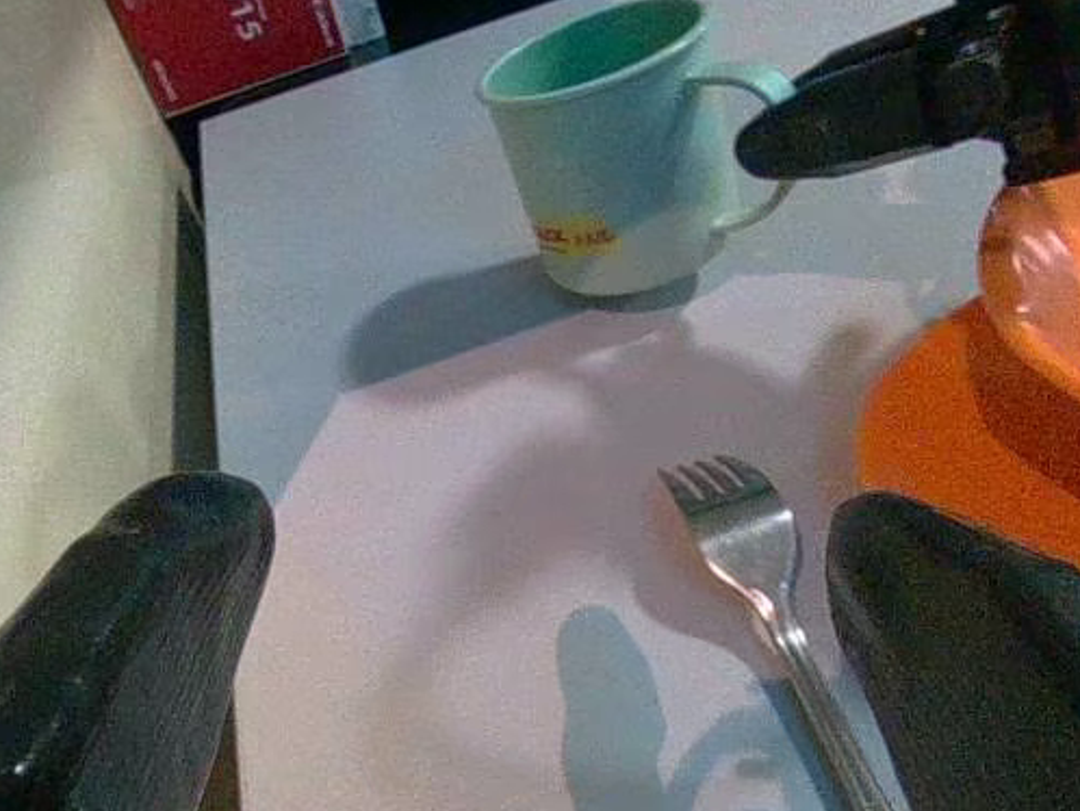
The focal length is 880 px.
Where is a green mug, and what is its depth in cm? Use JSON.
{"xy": [608, 120], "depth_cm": 28.0}
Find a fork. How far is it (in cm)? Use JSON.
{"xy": [738, 517], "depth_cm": 23.7}
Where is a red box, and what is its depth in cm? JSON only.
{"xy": [228, 11], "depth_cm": 65.7}
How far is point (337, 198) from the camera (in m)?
0.481
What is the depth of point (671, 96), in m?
0.278
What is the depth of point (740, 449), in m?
0.269
